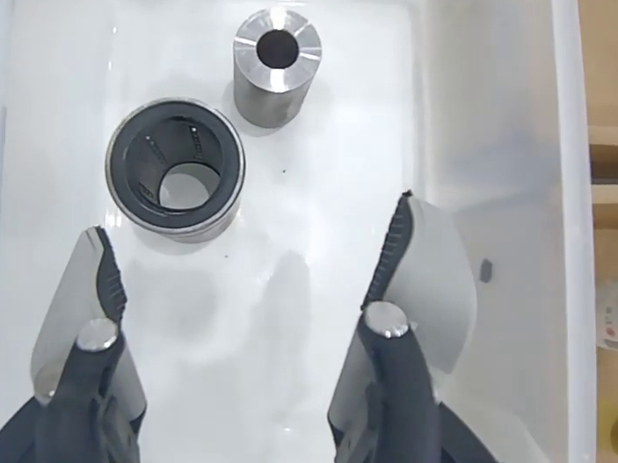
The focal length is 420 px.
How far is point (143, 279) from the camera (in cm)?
21.6
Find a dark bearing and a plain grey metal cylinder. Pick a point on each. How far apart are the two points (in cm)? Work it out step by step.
Dark bearing: at (169, 143), depth ~ 17.6 cm
Plain grey metal cylinder: at (278, 49), depth ~ 17.9 cm
Offset in the image plane ~ 6.2 cm
Depth offset = 17.9 - 17.6 = 0.3 cm
Straight-line distance = sqrt(offset in the image plane**2 + depth offset**2) = sqrt(6.2**2 + 0.3**2) = 6.2 cm
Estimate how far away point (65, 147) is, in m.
0.21
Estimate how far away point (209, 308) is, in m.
0.22
